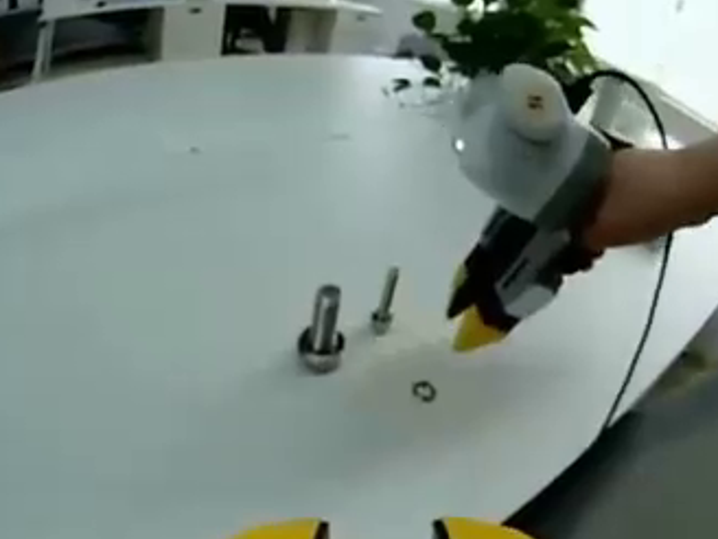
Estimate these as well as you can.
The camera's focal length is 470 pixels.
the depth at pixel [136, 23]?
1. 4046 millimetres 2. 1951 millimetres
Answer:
1.
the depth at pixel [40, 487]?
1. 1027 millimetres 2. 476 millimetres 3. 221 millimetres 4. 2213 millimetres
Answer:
3.
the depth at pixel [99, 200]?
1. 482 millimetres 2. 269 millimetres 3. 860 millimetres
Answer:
1.
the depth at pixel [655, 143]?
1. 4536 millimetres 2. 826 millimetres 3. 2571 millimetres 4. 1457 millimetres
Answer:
4.
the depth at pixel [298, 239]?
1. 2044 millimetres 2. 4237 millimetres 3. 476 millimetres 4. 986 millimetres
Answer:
3.
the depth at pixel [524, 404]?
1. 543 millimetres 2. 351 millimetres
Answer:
2.
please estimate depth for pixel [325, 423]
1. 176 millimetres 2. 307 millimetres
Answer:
2.
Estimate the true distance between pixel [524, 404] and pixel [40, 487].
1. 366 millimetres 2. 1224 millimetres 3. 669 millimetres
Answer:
1.
